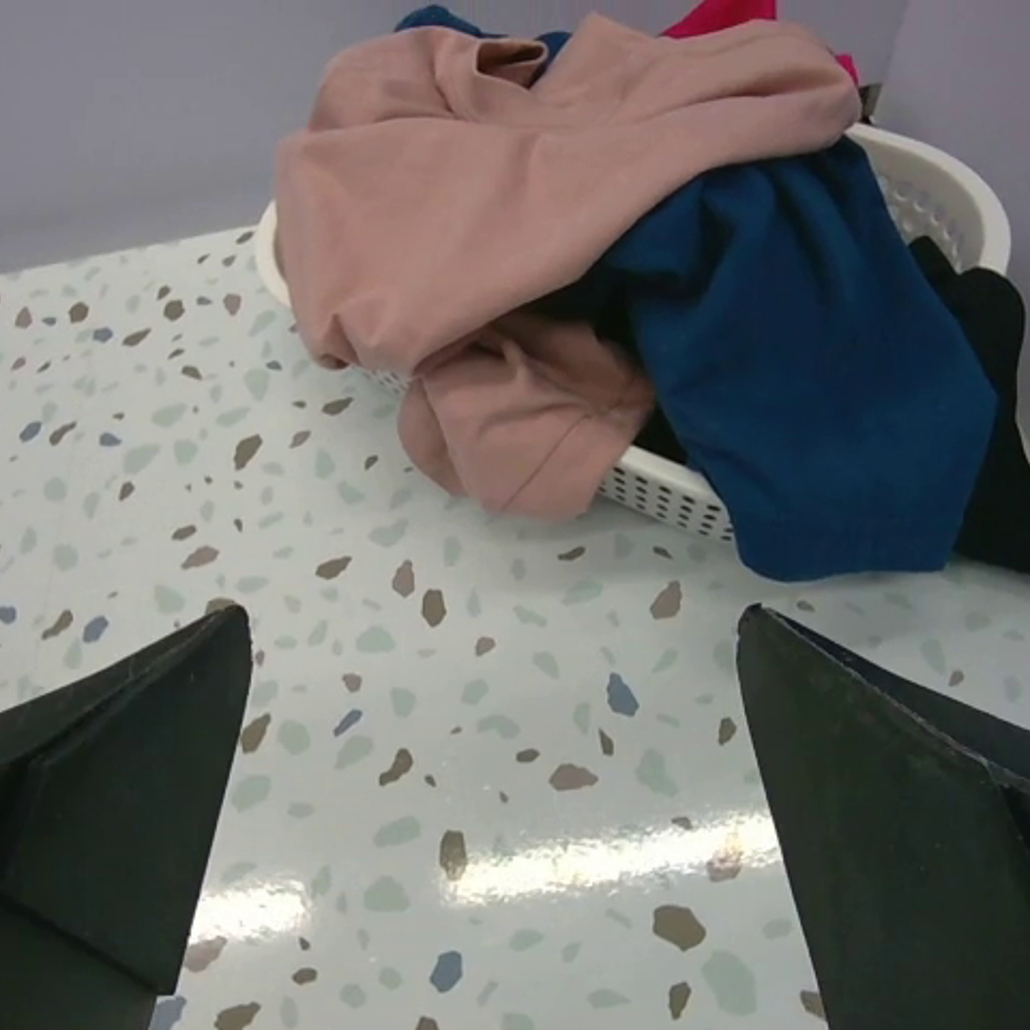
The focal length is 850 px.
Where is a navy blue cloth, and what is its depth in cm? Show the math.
Pixel: (818, 380)
Endpoints: (676, 193), (953, 548)
Apparent size = √((953 − 676)² + (548 − 193)²) = 450 px
Actual size ≈ 17.9 cm
Distance from the camera = focal length × actual size / apparent size = 850 × 17.9 / 450 = 33.8 cm
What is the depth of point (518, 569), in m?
0.431
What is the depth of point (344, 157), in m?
0.387
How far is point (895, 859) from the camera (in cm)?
9.1
